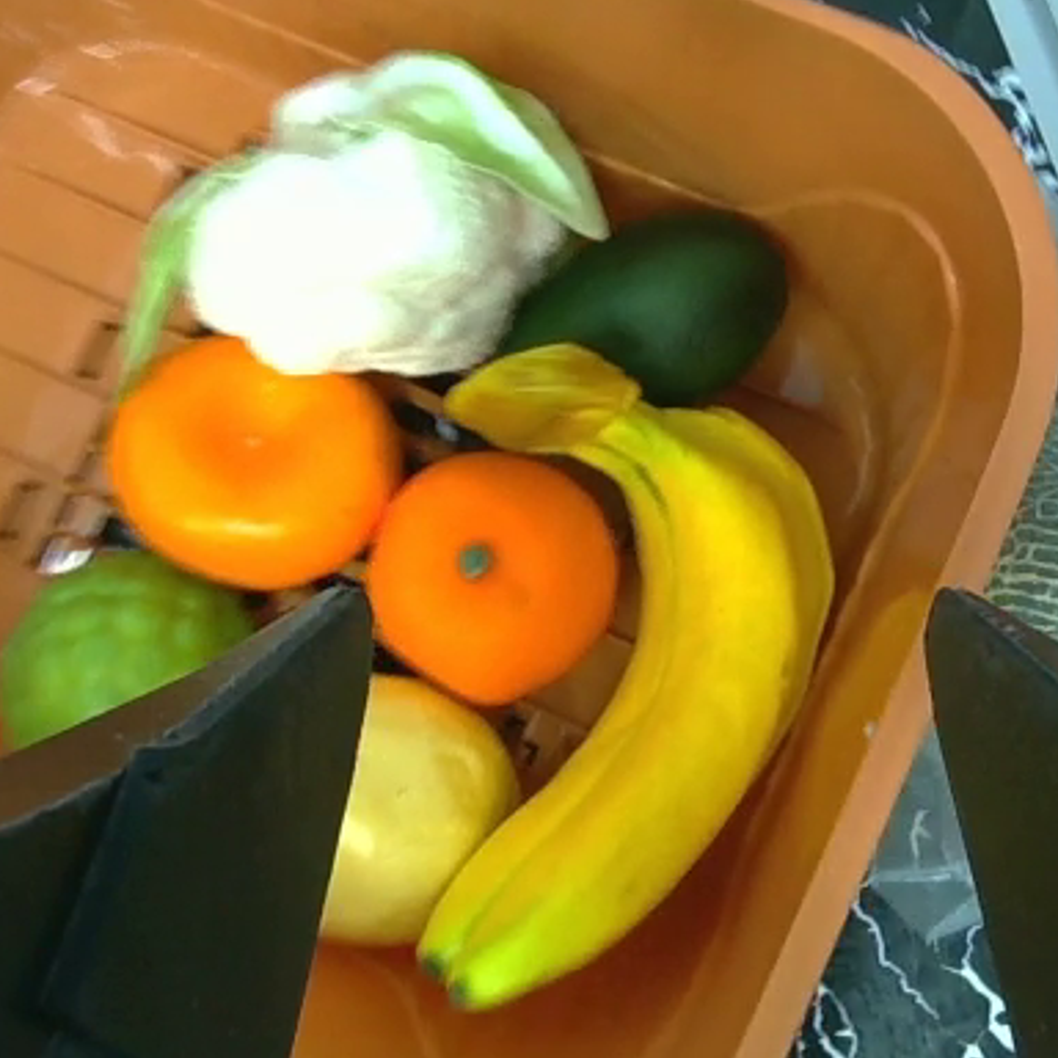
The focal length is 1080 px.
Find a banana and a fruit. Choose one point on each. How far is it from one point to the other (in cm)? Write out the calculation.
Banana: at (723, 511), depth ≈ 29.3 cm
Fruit: at (491, 571), depth ≈ 30.4 cm
Difference in the image plane ≈ 6.7 cm
Depth difference = 30.4 - 29.3 = 1.1 cm
Total distance = sqrt(difference in the image plane^2 + depth difference^2) = sqrt(6.7^2 + 1.1^2) = 6.8 cm
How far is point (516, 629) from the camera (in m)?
0.30
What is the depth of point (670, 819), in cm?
26.3
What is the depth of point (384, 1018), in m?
0.28
